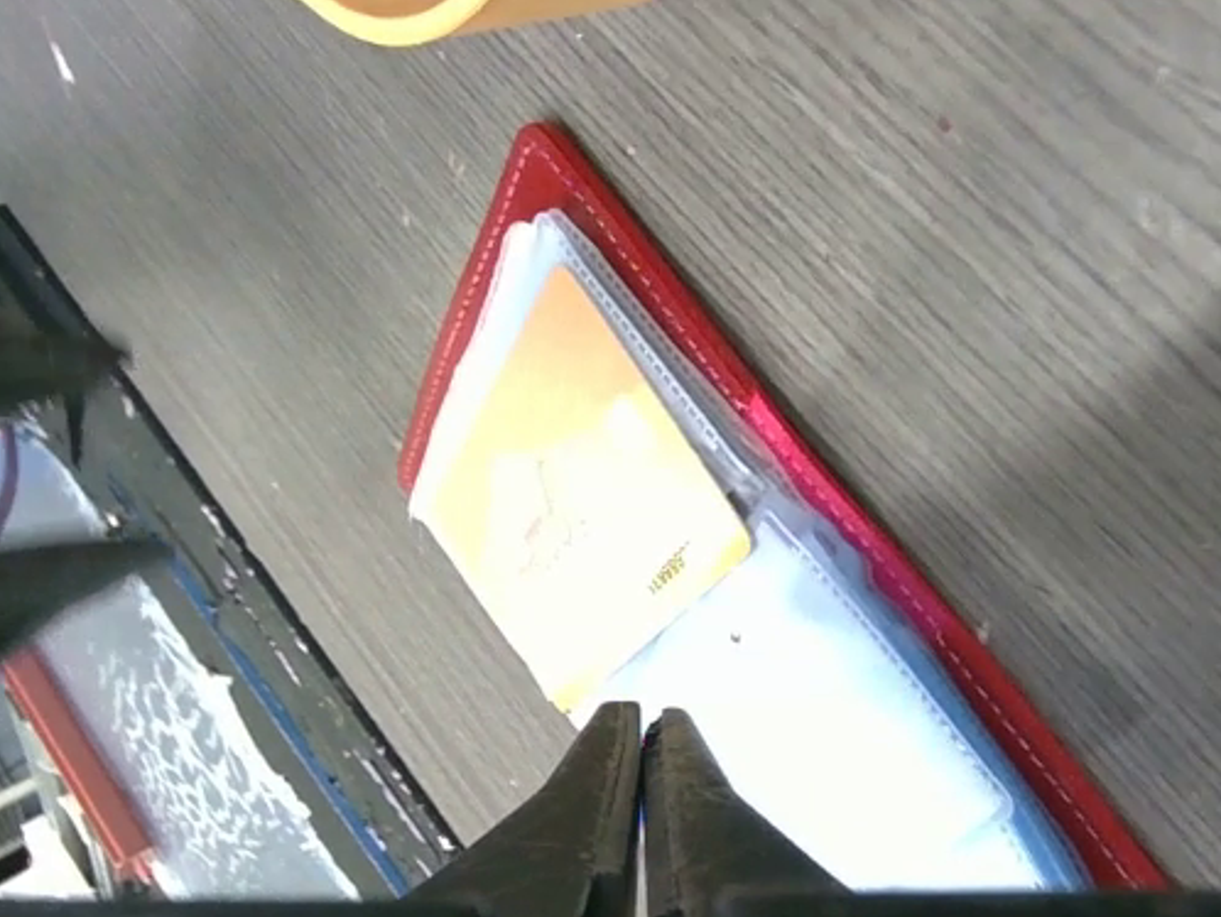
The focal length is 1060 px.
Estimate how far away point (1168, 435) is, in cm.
11.8
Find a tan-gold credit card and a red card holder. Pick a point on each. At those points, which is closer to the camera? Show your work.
Tan-gold credit card: at (582, 518), depth ≈ 18.9 cm
Red card holder: at (552, 180), depth ≈ 16.7 cm
Compare the depths: 16.7 < 18.9
Answer: red card holder
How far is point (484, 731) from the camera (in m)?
0.281
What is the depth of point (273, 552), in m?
0.337
